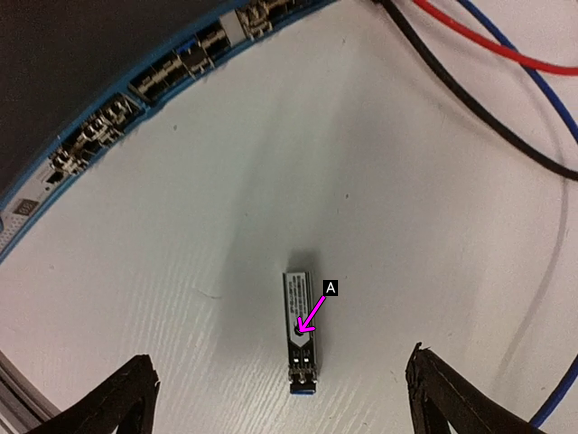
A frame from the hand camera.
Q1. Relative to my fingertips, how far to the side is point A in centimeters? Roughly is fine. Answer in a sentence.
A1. The lateral shift required before the jaws line up with point A is 1 cm to the right.

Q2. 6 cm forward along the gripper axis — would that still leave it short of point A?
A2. Nope

